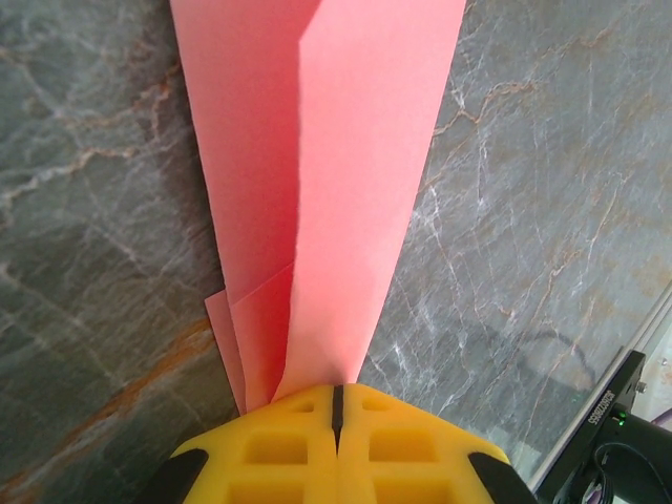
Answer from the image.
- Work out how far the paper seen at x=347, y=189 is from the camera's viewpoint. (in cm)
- ~7.8 cm
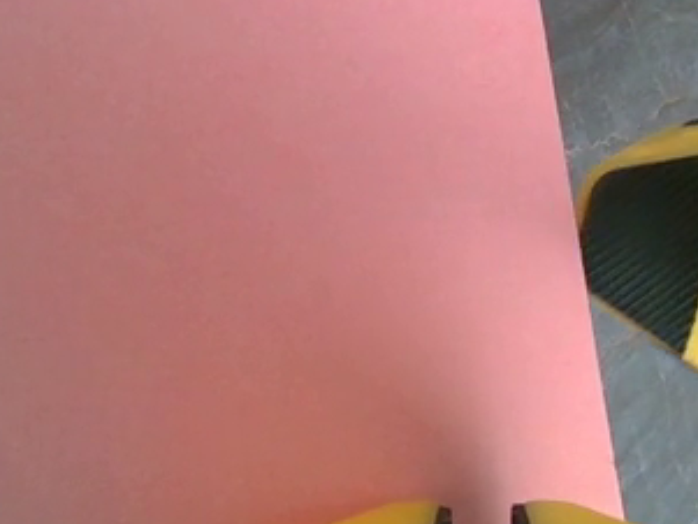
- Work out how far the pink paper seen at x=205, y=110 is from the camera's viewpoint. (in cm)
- ~8.8 cm
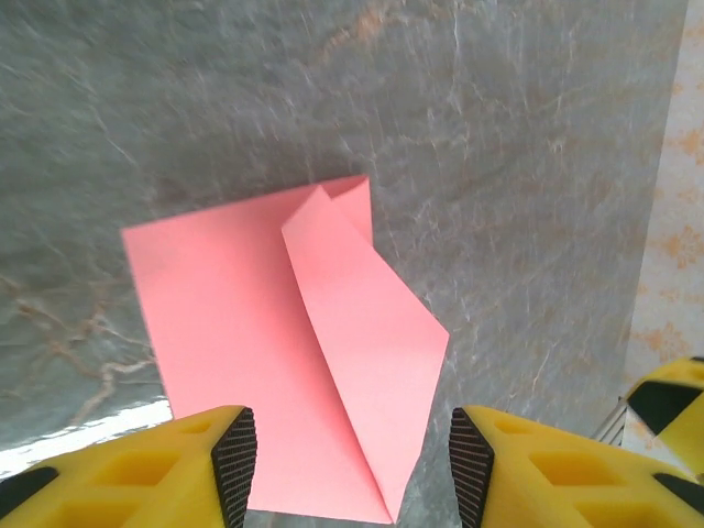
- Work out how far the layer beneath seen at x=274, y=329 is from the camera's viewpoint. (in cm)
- ~15.8 cm
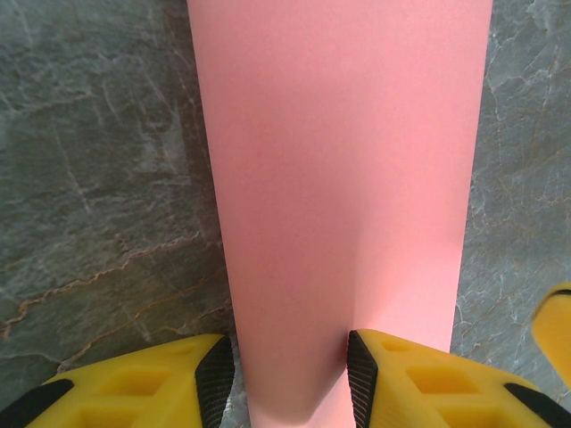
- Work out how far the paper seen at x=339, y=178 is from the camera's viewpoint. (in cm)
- ~8.1 cm
